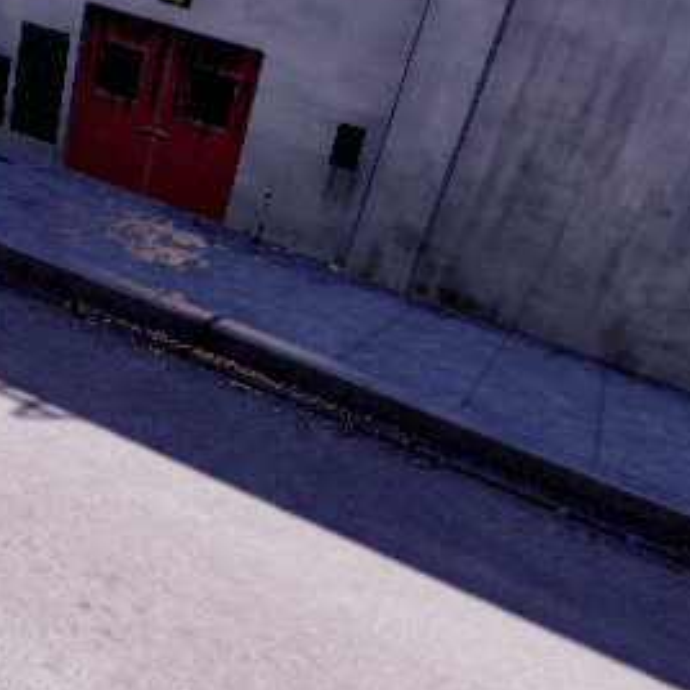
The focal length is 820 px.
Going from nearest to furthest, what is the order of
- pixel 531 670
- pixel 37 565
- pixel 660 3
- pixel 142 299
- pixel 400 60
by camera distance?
1. pixel 37 565
2. pixel 531 670
3. pixel 142 299
4. pixel 660 3
5. pixel 400 60

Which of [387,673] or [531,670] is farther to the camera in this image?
[531,670]

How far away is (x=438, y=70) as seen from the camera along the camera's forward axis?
1151cm

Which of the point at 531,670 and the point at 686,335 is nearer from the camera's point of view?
the point at 531,670

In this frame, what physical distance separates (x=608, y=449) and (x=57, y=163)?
9715mm

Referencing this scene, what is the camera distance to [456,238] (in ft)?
39.4

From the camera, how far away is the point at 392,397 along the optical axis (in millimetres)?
7681

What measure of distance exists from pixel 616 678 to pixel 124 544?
3019mm

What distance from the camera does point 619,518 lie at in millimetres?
7142

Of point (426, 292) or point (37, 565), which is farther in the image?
point (426, 292)

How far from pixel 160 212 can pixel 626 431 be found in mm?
7211

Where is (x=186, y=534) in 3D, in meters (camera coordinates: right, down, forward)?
(-0.98, 1.18, 4.87)

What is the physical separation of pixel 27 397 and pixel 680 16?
8.78 meters

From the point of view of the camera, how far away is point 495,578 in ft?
18.5

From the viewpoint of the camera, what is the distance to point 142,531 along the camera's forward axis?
187 inches

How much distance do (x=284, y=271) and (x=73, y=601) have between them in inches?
300

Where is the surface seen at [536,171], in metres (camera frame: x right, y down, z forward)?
(2.31, -2.06, 11.59)

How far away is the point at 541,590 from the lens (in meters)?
5.66

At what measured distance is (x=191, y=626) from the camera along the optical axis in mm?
4040

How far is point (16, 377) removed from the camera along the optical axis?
245 inches

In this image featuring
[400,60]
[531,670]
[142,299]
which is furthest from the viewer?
[400,60]

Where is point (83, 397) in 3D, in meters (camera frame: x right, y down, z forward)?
(-2.06, 0.43, 6.26)

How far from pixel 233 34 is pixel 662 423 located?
772 cm
